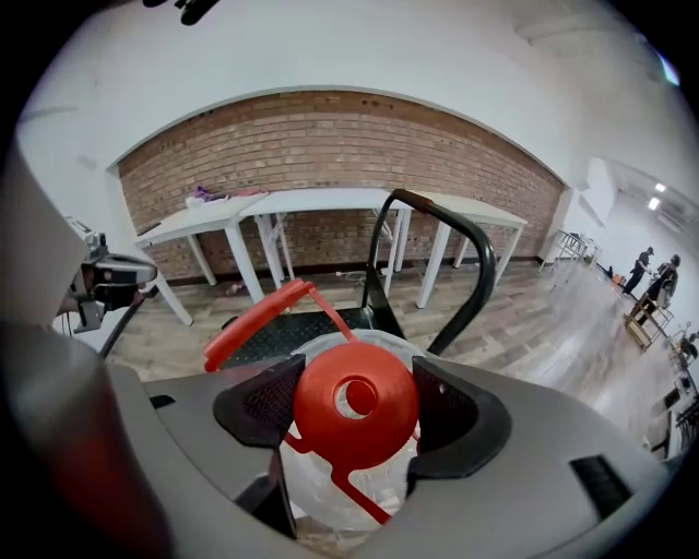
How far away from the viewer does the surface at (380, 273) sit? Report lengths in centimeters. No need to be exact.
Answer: 153 centimeters
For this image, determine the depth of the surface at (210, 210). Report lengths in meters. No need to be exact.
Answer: 0.67 meters
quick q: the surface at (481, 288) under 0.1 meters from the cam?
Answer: no
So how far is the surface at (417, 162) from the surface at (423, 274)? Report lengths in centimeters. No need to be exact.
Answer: 96 centimeters
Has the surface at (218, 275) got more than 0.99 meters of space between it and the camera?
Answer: yes
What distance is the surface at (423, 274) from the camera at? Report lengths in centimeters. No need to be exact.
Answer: 147 centimeters
